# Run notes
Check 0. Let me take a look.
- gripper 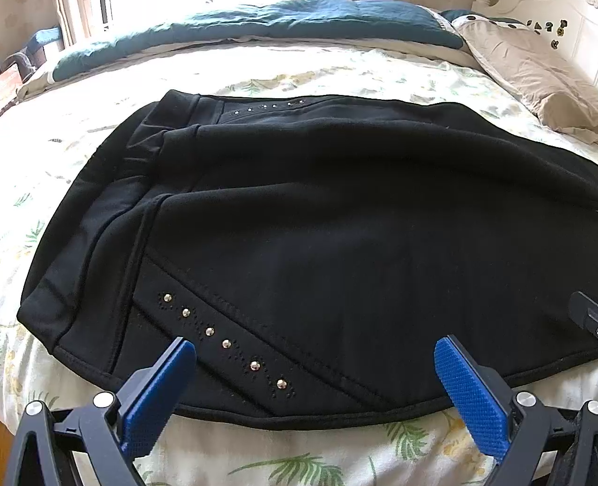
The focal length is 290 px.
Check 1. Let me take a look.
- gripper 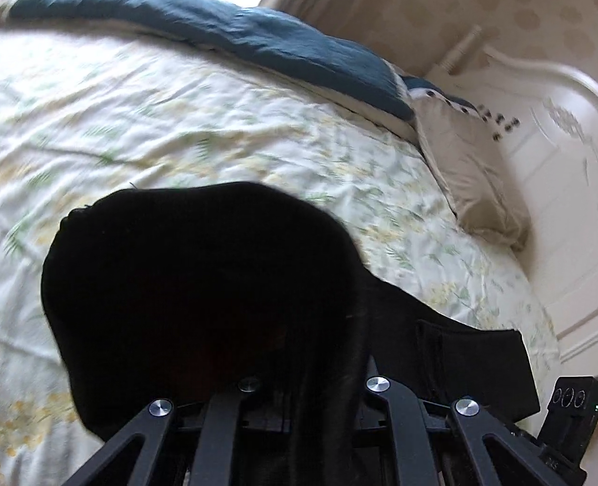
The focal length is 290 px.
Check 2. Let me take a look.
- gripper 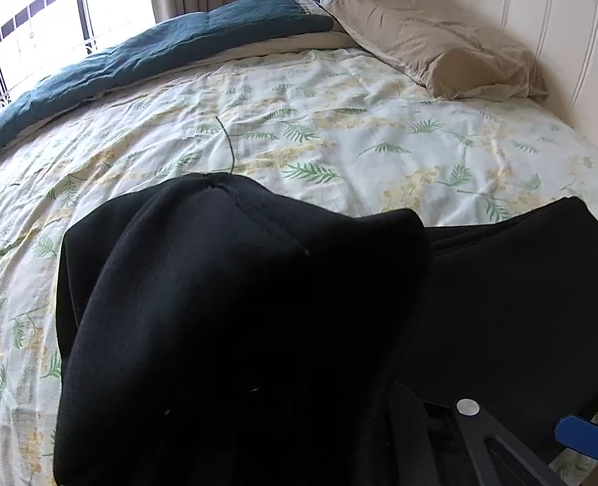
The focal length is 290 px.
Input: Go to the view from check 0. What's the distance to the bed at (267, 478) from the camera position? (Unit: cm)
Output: about 10.6 centimetres
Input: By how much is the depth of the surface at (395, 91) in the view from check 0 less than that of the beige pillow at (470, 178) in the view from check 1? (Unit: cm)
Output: 22.5 centimetres
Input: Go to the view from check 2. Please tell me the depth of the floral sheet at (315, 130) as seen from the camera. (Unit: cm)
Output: about 31.8 centimetres
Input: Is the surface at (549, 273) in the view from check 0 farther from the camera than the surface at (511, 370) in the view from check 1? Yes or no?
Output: no
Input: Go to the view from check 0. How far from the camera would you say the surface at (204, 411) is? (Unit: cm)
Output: about 11.9 centimetres
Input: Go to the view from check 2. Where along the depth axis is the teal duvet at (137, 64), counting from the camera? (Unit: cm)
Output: about 49.6 centimetres
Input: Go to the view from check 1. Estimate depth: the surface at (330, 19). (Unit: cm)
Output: about 117.8 centimetres
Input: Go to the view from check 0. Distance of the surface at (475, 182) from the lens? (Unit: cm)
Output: about 21.2 centimetres
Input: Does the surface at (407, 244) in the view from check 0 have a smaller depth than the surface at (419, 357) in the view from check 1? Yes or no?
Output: yes
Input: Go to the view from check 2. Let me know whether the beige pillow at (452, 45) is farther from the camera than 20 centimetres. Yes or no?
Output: yes
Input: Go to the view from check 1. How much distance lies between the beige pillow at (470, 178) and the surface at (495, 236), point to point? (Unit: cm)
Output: about 17.6 centimetres
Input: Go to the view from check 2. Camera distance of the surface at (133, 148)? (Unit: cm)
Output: about 33.3 centimetres
